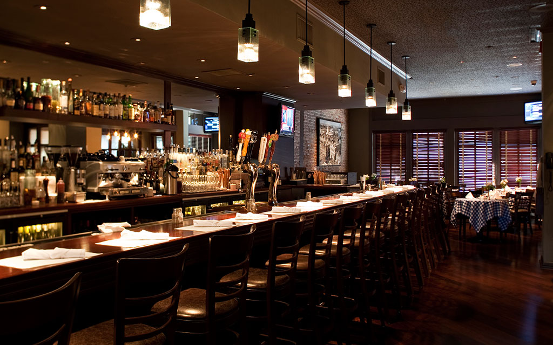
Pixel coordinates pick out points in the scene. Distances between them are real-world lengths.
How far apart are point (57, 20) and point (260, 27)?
2006 mm

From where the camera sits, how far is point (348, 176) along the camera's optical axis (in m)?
11.0

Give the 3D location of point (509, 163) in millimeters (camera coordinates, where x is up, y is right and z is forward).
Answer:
(265, 6920, 13469)

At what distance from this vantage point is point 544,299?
5180 millimetres

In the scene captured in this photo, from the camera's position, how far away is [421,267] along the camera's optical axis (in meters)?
6.23

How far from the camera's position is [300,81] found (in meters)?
4.43

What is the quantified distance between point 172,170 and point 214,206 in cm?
85

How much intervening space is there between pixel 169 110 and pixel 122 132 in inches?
52.9

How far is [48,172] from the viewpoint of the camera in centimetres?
522

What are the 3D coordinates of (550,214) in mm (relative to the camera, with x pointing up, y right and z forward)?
(-634, 4150, 6867)

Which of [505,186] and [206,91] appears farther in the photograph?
[505,186]

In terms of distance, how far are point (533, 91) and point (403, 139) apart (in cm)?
389

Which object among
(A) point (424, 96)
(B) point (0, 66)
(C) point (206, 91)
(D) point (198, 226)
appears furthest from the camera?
(A) point (424, 96)

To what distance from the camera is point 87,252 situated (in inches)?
85.9

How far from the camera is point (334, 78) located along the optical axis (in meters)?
7.38

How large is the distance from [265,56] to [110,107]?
2100 mm

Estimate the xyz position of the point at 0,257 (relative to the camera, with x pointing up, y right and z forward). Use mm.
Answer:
(-395, -1280, 2105)

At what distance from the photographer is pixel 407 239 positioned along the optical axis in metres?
6.02

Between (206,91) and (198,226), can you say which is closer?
(198,226)

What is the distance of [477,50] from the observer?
7.92 metres

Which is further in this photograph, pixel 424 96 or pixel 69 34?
pixel 424 96

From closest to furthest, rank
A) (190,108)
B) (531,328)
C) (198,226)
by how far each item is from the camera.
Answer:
(198,226)
(531,328)
(190,108)

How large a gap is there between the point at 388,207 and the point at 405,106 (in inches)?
179
